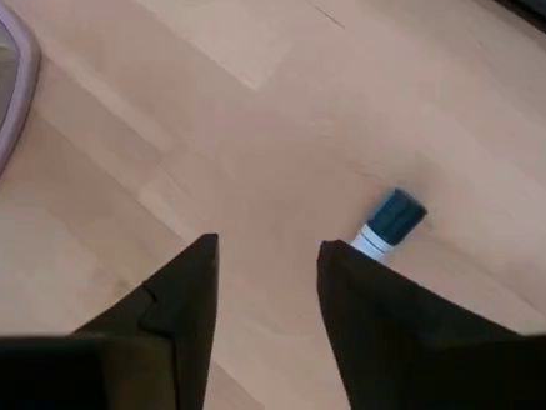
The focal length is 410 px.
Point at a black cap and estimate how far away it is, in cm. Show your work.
Position in the image: (400, 211)
Edge pixels: (378, 236), (413, 197)
Span in pixels = sqrt((413 - 378)^2 + (236 - 197)^2) = 52 px
Real span: about 2.6 cm
Distance from the camera = focal length * real span / span in pixels = 410 * 2.6 / 52 = 20.5 cm
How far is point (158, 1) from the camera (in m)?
0.231
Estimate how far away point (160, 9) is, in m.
0.231
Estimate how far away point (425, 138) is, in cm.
19.9
